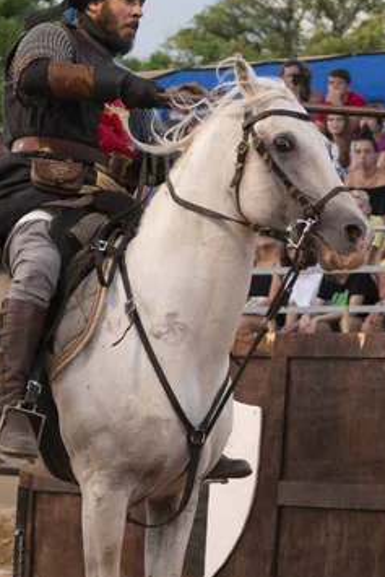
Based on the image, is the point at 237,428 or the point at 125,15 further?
the point at 237,428

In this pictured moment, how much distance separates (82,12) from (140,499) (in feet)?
7.41

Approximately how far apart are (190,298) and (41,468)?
1.13 m

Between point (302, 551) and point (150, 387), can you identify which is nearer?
point (150, 387)

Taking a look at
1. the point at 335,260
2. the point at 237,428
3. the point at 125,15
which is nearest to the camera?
the point at 335,260

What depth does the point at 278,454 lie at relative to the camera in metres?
8.54

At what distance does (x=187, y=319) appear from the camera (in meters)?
6.52

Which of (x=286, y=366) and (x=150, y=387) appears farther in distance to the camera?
(x=286, y=366)

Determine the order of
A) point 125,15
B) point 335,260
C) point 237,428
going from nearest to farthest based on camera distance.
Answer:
point 335,260 < point 125,15 < point 237,428

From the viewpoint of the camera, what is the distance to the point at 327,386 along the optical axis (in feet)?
27.7

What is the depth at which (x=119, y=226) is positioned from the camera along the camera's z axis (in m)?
6.98

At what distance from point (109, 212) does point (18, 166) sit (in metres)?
0.54

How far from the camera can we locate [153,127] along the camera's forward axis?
745cm

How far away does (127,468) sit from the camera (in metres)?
6.50

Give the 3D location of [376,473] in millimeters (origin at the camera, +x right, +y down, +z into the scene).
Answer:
(906, 914, 8112)

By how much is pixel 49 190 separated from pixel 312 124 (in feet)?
4.45

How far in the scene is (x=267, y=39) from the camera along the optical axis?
45.8 metres

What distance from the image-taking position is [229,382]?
6.87 metres

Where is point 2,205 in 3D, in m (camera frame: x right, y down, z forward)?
(-0.84, -0.36, 7.20)

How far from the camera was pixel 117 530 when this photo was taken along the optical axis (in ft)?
21.5

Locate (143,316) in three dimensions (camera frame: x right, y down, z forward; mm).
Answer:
(-196, 111, 6600)

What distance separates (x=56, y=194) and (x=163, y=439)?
1.37 metres

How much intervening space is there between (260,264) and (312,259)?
20.8 ft
